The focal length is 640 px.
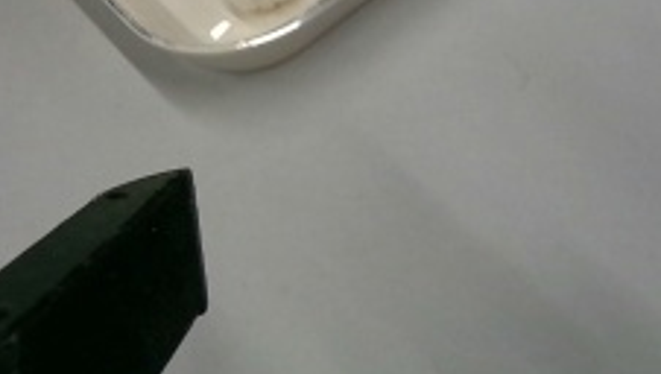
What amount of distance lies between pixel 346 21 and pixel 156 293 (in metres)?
0.11

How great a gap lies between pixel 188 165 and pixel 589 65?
10.4 centimetres

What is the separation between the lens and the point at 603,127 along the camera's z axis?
0.15 meters

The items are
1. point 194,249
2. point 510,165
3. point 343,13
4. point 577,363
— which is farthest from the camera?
point 343,13

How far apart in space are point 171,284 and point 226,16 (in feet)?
0.36

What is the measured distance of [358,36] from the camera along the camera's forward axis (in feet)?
0.56

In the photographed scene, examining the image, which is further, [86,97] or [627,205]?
[86,97]

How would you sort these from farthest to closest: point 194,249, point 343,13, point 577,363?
1. point 343,13
2. point 577,363
3. point 194,249

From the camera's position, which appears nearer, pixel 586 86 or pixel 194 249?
pixel 194 249

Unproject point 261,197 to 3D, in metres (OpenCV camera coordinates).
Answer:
(-0.015, 0.002, 0.155)

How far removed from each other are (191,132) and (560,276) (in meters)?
0.10

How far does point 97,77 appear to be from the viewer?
0.589ft

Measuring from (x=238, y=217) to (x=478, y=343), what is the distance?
0.06 metres

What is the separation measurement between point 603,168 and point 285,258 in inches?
3.02

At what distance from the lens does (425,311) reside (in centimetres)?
13.6

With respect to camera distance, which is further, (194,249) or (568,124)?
(568,124)

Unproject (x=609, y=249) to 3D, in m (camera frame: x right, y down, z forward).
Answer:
(0.062, 0.014, 0.134)

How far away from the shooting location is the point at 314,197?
0.15 m

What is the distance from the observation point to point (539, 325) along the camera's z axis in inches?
5.13

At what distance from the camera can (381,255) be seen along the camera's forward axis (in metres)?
0.14

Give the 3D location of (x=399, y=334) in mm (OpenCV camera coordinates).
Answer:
(15, 31, 135)

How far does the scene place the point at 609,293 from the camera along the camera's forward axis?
5.12 inches

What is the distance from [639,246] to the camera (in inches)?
5.24
